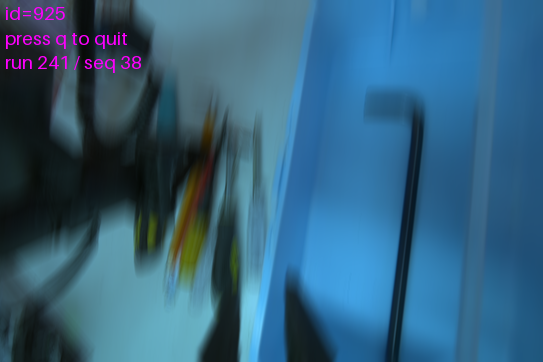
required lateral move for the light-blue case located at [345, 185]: right
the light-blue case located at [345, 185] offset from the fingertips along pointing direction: 0.114 m
